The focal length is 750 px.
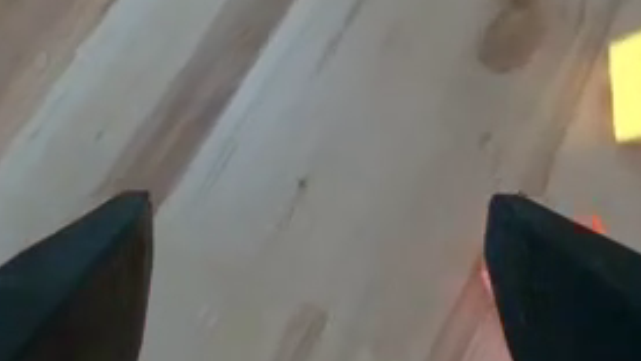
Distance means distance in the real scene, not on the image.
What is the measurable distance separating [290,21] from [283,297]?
0.08 m

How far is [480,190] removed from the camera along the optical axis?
23.7 centimetres

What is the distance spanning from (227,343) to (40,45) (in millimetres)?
99

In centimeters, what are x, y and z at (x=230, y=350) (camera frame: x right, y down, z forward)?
(-2.5, 4.6, 21.1)

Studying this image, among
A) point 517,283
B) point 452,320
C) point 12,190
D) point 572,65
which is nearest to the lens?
point 517,283

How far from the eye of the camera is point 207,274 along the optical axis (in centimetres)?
21.1

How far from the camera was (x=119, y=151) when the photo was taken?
207 mm

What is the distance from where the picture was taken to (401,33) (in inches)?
9.25

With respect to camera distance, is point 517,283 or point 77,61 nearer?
point 517,283

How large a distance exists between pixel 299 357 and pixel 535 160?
97 mm

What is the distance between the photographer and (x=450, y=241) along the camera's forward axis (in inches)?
9.17

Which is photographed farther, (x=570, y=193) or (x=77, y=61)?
(x=570, y=193)

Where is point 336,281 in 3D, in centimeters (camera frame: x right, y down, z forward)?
(0.4, 2.8, 22.2)

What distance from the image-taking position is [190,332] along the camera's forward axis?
0.685 ft

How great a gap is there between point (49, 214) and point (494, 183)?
13.3 centimetres

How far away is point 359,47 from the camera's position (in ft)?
0.76

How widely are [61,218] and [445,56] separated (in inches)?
4.97

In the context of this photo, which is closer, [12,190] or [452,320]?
[12,190]

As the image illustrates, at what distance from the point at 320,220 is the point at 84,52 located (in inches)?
3.29

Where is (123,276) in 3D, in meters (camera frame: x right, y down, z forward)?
(-0.023, 0.011, 0.088)

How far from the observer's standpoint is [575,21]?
253 millimetres

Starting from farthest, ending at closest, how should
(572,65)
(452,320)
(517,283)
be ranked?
(572,65), (452,320), (517,283)

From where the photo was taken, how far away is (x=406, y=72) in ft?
0.77
